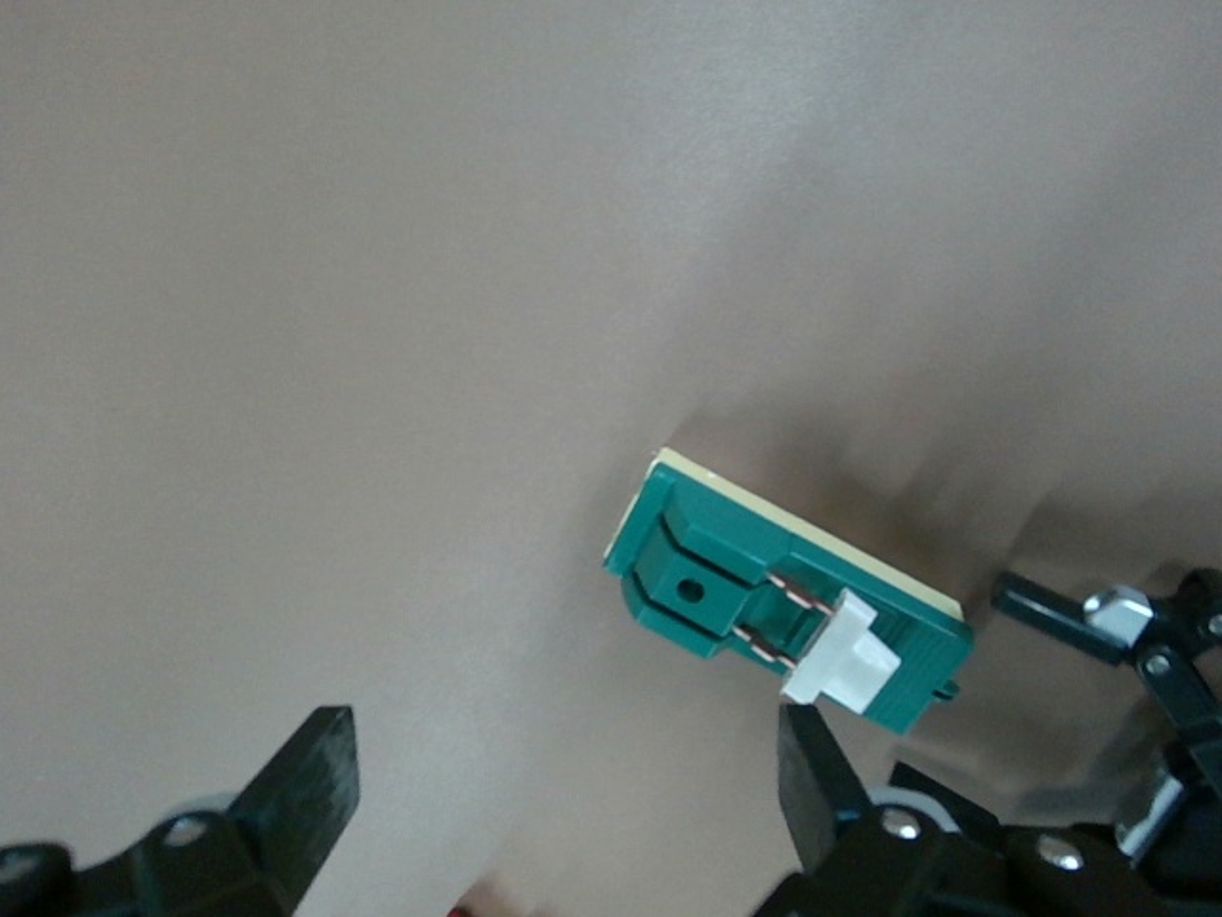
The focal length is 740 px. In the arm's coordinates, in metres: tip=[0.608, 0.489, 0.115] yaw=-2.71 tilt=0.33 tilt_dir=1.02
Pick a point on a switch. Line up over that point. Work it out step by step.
Switch: at (764, 581)
Going straight down, the gripper lands at: (644, 583)
Offset right in the image: about 0.036 m
Offset up in the image: about 0.000 m
Image right, in the arm's axes = (cos(yaw), sin(yaw)) = (cos(-2.71), sin(-2.71)) = (-0.908, -0.418)
Image up, in the arm's axes = (-sin(yaw), cos(yaw)) = (0.418, -0.908)
Move = offset right * image right + offset up * image up = 0.036 * (-0.908, -0.418) + 0.000 * (0.418, -0.908) = (-0.033, -0.015) m
New position = tip + move = (0.608, 0.489) + (-0.033, -0.015) = (0.575, 0.474) m
Length of the move = sqrt((-0.033)^2 + (-0.015)^2) = 0.036 m
Lined up before moving (within 0.02 m)? 0.036 >= 0.02, so no
